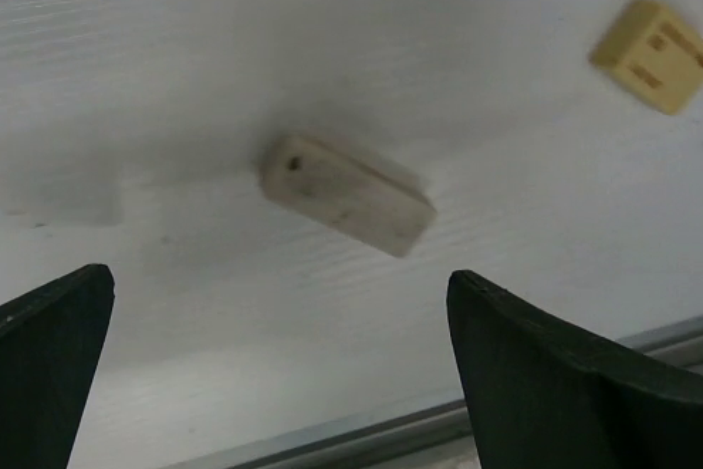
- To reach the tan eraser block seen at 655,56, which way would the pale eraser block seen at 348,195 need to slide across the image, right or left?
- right
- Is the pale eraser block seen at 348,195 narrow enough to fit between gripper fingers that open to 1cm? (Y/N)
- N
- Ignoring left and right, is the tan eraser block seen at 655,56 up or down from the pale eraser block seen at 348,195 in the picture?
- up
